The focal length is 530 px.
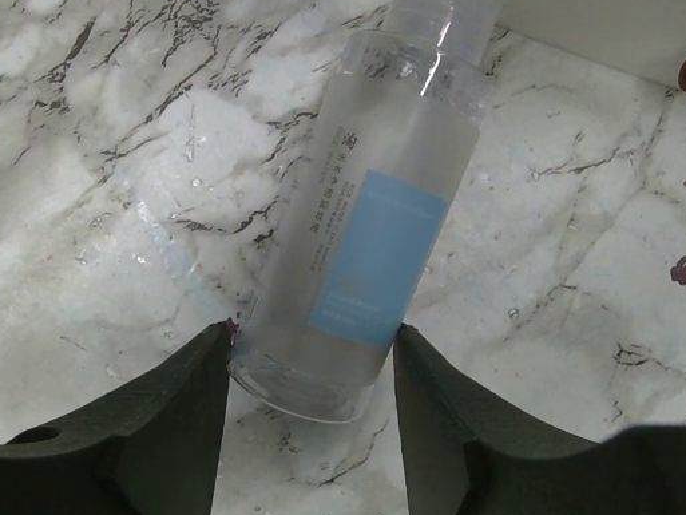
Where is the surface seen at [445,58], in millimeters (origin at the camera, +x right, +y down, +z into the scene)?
(24, -47, 125)

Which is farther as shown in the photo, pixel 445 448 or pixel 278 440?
pixel 278 440

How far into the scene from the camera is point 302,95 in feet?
0.51

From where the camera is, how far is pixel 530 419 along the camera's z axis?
82mm

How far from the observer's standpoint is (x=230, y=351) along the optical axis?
0.14 m

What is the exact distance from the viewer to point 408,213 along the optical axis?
0.13 metres

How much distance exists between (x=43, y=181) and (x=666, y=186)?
0.20 m

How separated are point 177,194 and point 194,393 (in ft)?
0.23

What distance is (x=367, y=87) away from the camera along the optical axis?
0.415ft

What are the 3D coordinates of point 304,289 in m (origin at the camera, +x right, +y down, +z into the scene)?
(-0.010, 0.008, 0.131)

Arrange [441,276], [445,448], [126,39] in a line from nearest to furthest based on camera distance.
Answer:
[445,448]
[126,39]
[441,276]

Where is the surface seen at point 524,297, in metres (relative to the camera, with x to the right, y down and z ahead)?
(0.060, 0.013, 0.174)

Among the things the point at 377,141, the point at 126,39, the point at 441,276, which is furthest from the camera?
the point at 441,276

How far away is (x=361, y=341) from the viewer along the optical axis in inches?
5.18

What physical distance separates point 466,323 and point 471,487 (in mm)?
112

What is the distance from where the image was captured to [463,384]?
9.9 centimetres

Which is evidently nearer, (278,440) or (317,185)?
(317,185)

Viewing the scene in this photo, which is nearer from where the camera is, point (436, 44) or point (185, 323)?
point (436, 44)

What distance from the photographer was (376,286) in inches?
5.07

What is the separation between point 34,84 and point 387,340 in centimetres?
12.1

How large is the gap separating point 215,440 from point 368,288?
5.2 centimetres

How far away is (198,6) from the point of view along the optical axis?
0.15 meters
